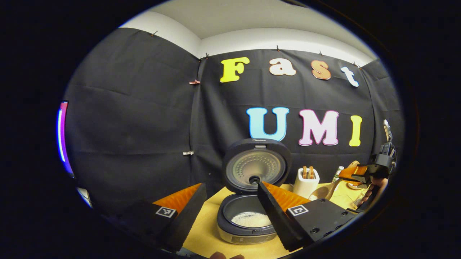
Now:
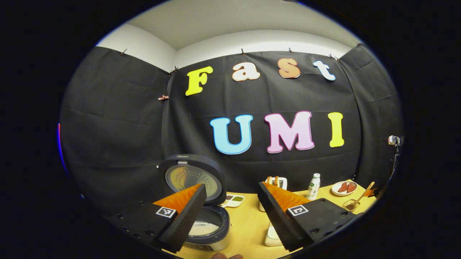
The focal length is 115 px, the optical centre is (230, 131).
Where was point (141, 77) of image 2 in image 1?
[172, 59]
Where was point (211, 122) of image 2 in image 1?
[248, 111]
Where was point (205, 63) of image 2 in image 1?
[240, 53]
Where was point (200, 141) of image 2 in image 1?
[234, 129]
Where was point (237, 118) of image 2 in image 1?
[274, 110]
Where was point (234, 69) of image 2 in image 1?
[271, 63]
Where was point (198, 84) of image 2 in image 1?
[234, 73]
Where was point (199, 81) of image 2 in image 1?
[235, 70]
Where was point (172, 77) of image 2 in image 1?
[203, 63]
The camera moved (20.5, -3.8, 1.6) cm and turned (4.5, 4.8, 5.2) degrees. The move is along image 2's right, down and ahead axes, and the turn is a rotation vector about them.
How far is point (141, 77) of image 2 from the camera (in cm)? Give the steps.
Same point in image 1: (172, 59)
Lens distortion: too large to triangulate
Depth by eye ≈ 73.5 cm
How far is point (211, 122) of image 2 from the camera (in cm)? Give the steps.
Same point in image 1: (248, 111)
Lens distortion: small
With the camera's turn undone = (248, 111) rotated by (-4.5, -4.8, -5.2) degrees = (237, 119)
Shift in x = 237 - 211 = 26 px
Pixels from centre = 237 - 230 = 7 px
Depth = (focal length × move right - pixels from centre × move ahead) / shift = (115 × 20.5 - 7 × 1.6) / 26 = (2357.5 - 11.2) / 26 = 2346.3 / 26 = 90.2 cm
